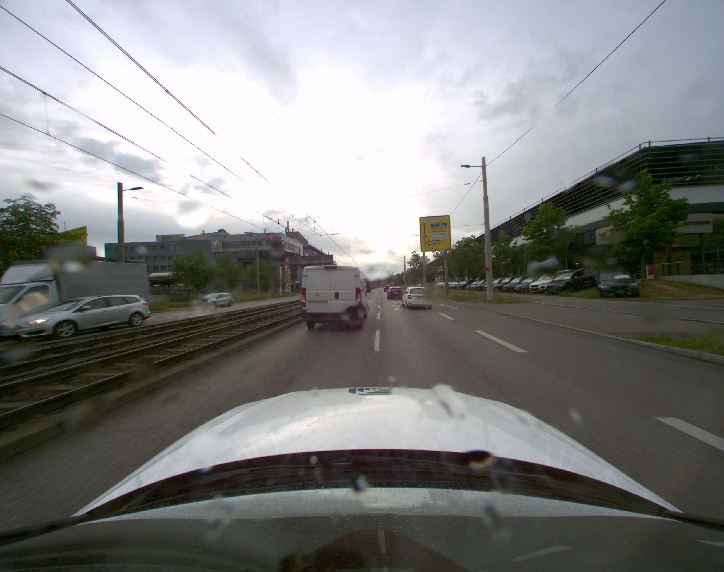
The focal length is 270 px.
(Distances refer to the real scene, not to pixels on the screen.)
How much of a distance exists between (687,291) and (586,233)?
818 inches

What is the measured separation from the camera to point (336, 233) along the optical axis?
72.7 ft

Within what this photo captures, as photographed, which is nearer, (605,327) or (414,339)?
(414,339)

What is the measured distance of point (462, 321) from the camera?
1102 cm

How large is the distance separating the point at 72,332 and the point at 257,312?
7661 mm

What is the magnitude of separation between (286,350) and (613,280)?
20628 millimetres

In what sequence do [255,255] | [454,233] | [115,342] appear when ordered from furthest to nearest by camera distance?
[255,255] > [454,233] > [115,342]

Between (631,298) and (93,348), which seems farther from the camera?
(631,298)

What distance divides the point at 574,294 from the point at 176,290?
5256cm

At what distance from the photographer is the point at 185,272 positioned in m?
33.4

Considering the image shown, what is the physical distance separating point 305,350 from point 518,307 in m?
13.8

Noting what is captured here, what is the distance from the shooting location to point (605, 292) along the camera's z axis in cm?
1703

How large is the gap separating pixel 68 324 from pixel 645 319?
20180mm

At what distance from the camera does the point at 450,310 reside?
15767mm

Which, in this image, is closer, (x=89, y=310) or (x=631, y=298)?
(x=89, y=310)

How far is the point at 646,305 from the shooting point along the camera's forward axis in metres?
12.3

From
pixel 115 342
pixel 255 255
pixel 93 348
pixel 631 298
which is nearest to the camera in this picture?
pixel 93 348

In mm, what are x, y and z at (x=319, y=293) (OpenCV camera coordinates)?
(-1482, 287, 8426)

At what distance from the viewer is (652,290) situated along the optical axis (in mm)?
16981

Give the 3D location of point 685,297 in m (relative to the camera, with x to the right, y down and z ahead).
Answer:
(17.46, 0.71, 14.84)

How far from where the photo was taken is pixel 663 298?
1504 centimetres

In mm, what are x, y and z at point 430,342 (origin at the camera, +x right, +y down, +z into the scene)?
(1657, 1515, 7104)

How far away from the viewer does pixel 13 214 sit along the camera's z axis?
677 inches
